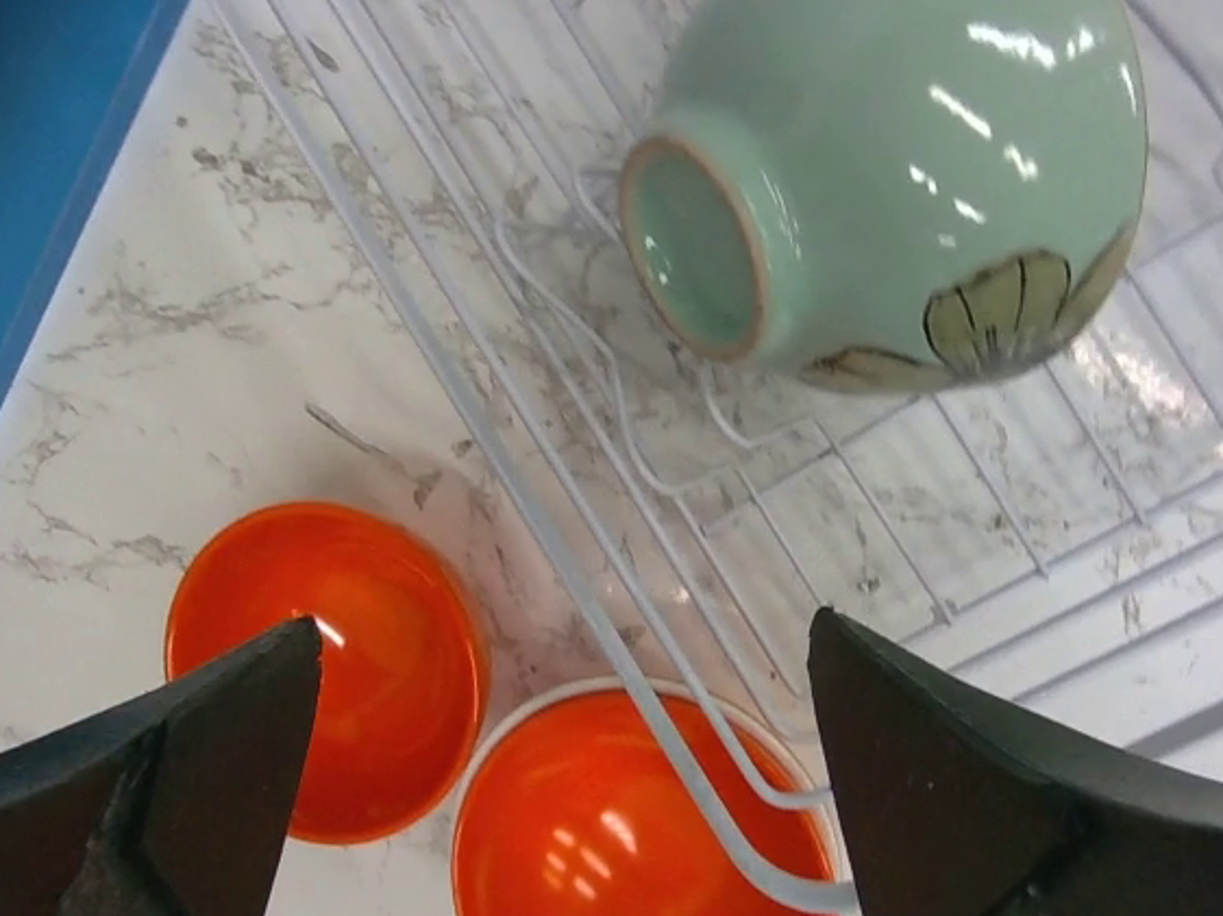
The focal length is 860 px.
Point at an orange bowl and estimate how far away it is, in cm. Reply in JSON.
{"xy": [408, 673], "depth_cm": 30.2}
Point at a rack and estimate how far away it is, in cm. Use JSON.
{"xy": [1002, 527], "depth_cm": 26.9}
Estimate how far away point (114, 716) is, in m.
0.099
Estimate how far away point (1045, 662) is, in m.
0.271
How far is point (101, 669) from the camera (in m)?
0.361
